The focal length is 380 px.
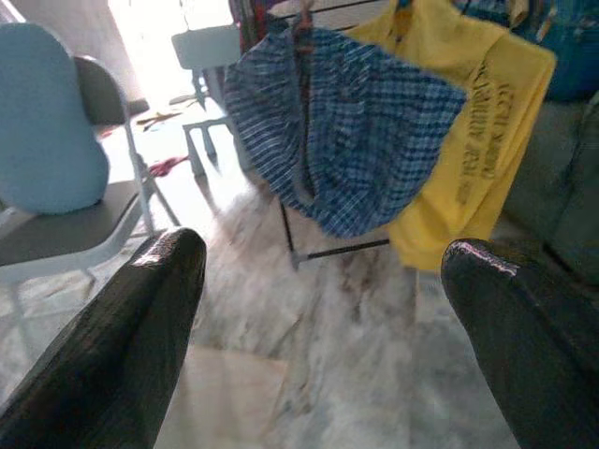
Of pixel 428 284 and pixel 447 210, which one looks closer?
pixel 447 210

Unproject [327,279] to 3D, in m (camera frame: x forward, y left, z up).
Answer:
(1.128, -0.073, -0.164)

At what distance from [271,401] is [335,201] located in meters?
0.51

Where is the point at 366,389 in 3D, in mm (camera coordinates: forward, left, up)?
(850, -144, -374)

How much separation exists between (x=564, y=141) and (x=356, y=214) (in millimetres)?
550

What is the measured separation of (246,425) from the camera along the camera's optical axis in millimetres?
828

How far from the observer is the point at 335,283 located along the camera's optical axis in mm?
1109

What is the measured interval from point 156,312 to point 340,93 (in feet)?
1.75

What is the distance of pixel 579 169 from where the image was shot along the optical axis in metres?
0.84

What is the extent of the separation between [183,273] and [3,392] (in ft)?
4.07

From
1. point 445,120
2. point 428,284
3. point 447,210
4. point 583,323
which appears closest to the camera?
point 583,323

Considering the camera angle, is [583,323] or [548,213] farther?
[548,213]

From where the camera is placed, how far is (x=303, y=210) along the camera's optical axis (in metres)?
0.69

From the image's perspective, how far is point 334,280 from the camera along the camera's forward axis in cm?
112.0

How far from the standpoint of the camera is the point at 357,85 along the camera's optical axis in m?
0.54

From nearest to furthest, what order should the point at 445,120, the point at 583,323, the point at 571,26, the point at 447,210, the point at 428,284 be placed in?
the point at 583,323 < the point at 445,120 < the point at 447,210 < the point at 571,26 < the point at 428,284

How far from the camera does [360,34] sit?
22.45 inches

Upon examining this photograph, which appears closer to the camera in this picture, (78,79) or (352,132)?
(352,132)

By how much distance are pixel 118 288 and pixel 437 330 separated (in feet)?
3.20

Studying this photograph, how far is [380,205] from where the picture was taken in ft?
2.06

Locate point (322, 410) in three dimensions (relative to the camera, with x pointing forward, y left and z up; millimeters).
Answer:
(830, -44, -411)

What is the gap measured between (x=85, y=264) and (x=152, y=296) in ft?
2.77

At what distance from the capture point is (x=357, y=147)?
1.974ft
